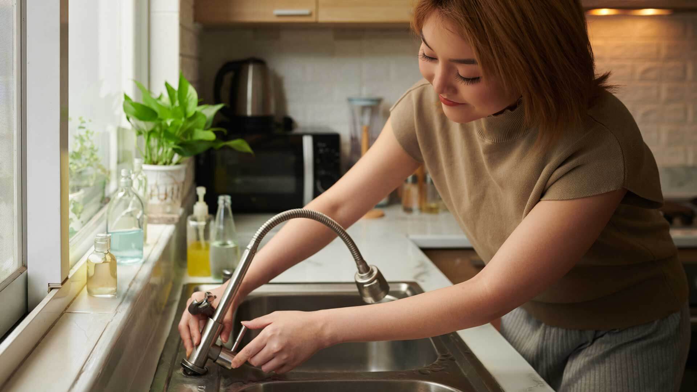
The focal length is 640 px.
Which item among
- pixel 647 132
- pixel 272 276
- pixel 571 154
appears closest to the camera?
pixel 571 154

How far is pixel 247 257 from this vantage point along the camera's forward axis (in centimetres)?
93

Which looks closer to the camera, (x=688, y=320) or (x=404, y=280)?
(x=688, y=320)

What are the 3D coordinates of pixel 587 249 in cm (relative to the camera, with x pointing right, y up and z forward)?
(35, -8, 93)

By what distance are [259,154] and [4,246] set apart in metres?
1.48

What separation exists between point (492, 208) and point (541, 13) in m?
0.38

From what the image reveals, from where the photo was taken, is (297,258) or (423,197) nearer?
(297,258)

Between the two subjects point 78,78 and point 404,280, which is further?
point 404,280

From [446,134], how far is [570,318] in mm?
410

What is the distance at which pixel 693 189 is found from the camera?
2.75m

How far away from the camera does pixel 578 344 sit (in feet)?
3.93

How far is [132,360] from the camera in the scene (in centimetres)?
94

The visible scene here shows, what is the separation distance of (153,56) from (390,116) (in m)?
1.03

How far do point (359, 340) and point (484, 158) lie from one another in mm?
392

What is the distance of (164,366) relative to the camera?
1.00m

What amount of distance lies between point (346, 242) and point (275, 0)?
5.23ft

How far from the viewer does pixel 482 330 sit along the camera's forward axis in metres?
1.25

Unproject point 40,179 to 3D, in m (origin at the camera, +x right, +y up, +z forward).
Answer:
(-0.43, 0.02, 0.90)

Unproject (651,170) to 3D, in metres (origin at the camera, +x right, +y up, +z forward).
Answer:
(0.48, 0.04, 1.00)

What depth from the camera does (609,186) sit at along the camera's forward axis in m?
0.88

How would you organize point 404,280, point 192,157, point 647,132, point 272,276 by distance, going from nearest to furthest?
point 272,276, point 404,280, point 192,157, point 647,132

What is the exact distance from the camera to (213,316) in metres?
0.95

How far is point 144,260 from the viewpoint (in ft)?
4.12
